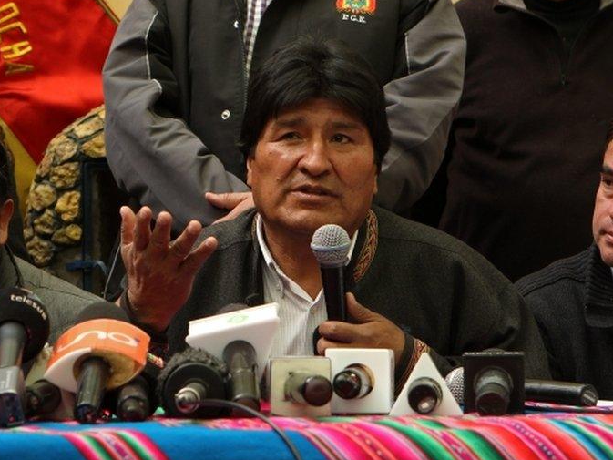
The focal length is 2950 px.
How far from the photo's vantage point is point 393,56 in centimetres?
797

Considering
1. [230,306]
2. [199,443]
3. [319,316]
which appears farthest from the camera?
[319,316]

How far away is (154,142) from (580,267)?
1142 mm

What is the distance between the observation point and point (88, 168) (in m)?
9.65

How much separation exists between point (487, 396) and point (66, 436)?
3.01 feet

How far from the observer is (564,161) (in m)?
8.62

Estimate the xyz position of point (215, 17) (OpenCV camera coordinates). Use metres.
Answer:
(-0.25, -0.57, 7.97)

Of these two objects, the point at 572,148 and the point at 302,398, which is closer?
the point at 302,398

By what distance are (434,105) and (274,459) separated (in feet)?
13.2

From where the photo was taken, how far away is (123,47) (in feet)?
26.2

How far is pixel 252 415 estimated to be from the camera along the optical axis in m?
4.12

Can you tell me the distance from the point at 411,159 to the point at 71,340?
11.2 feet

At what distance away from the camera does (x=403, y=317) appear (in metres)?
6.66

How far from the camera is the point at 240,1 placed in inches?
316

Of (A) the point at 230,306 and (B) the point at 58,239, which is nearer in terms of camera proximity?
(A) the point at 230,306

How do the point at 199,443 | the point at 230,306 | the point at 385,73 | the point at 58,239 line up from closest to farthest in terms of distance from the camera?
the point at 199,443 → the point at 230,306 → the point at 385,73 → the point at 58,239

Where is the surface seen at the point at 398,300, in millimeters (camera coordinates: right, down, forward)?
(208, 159, 6667)

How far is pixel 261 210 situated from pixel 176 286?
1.00 metres

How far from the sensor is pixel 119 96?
7857mm

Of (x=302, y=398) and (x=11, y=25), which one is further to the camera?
(x=11, y=25)

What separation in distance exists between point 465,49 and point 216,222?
1.45 metres

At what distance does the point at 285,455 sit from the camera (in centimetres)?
380

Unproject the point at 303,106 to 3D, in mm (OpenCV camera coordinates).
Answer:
(-6, -279, 6629)
